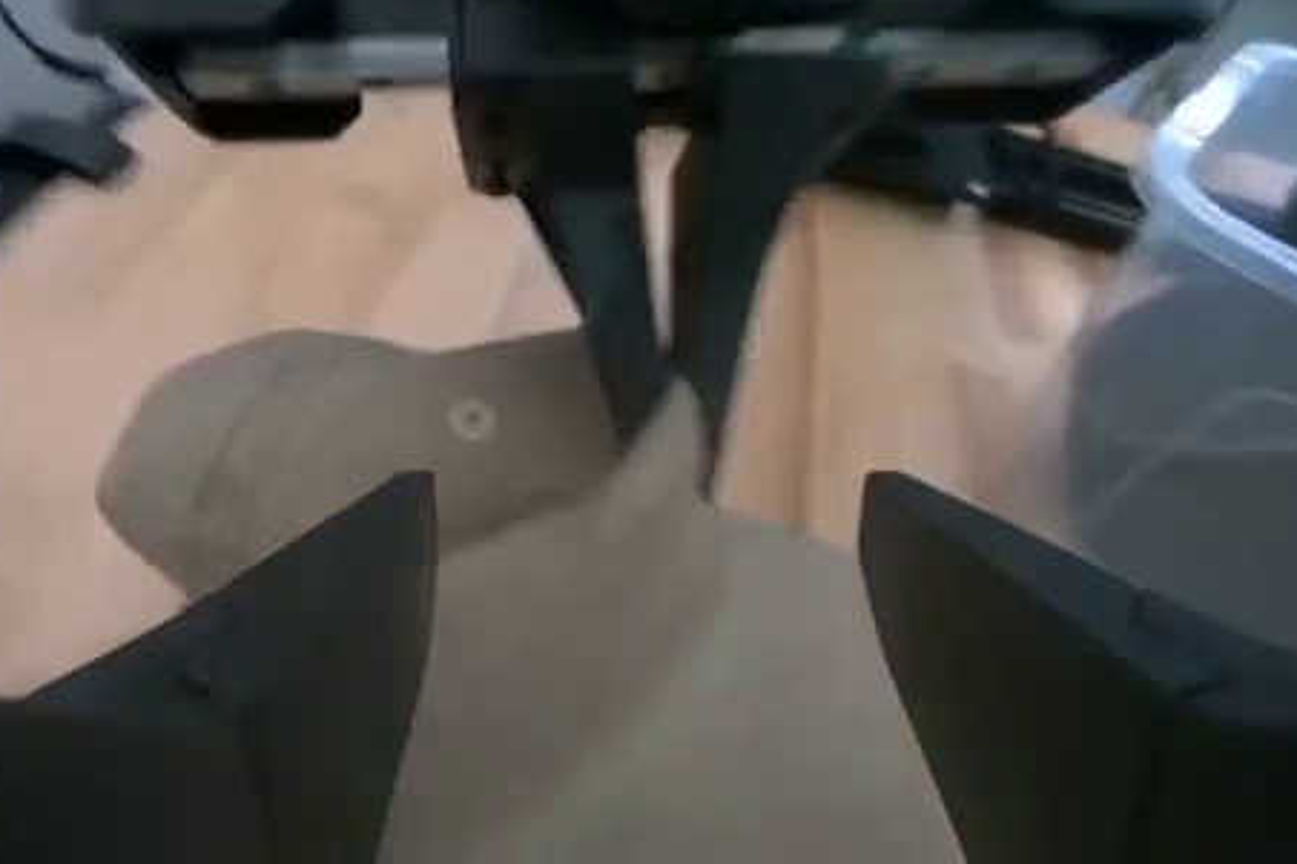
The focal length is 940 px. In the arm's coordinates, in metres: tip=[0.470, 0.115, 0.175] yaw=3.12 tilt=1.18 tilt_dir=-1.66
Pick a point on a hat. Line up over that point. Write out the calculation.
Hat: at (319, 463)
Where the gripper would land: below the picture
Error right in the picture ≈ -0.049 m
Error up in the picture ≈ 0.042 m
Picture right, in the arm's axes = (cos(yaw), sin(yaw)) = (cos(3.12), sin(3.12)) = (-1.000, 0.022)
Picture up, in the arm's axes = (-sin(yaw), cos(yaw)) = (-0.022, -1.000)
Move = error right × picture right + error up × picture up = -0.049 × (-1.000, 0.022) + 0.042 × (-0.022, -1.000) = (0.048, -0.043) m
Target = tip + move = (0.470, 0.115) + (0.048, -0.043) = (0.518, 0.072) m
Distance to move = √(0.048² + (-0.043)²) = 0.064 m
Lined up before moving (within 0.02 m)? 0.064 ≥ 0.02, so no
